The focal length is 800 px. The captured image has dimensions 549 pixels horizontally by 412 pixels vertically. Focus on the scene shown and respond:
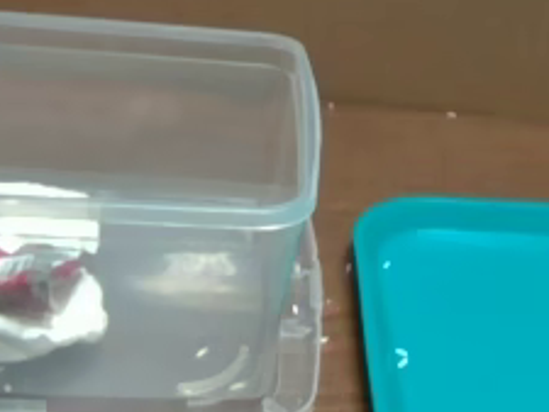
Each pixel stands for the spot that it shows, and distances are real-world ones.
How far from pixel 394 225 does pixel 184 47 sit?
15.0 cm

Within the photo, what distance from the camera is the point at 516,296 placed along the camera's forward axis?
0.41m

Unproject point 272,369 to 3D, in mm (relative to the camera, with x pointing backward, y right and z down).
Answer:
(-323, 0, 66)

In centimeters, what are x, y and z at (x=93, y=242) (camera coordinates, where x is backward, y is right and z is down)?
(-27.4, -6.0, 1.2)

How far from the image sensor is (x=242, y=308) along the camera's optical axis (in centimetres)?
29.6

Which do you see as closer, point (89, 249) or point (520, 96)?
point (89, 249)

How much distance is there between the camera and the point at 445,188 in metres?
0.51

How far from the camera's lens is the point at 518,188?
514 mm

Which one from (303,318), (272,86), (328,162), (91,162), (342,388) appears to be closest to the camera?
(342,388)

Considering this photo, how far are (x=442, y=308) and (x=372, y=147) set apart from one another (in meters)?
0.18

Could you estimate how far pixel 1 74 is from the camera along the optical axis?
433mm

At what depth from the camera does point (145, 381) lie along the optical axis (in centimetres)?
32.8

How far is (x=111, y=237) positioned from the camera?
27.1cm

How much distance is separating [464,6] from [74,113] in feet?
0.96

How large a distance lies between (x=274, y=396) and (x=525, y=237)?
0.663 ft

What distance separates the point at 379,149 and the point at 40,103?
229 millimetres

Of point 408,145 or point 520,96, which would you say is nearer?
point 408,145

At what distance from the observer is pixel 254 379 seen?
32.6 cm

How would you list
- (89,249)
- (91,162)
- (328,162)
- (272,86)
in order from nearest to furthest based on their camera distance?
(89,249)
(272,86)
(91,162)
(328,162)

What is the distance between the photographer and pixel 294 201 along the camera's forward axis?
27.2 cm

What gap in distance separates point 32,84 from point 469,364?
0.885ft

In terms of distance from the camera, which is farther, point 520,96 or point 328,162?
point 520,96

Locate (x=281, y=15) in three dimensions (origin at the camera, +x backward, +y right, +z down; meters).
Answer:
(-0.584, 0.007, -0.139)
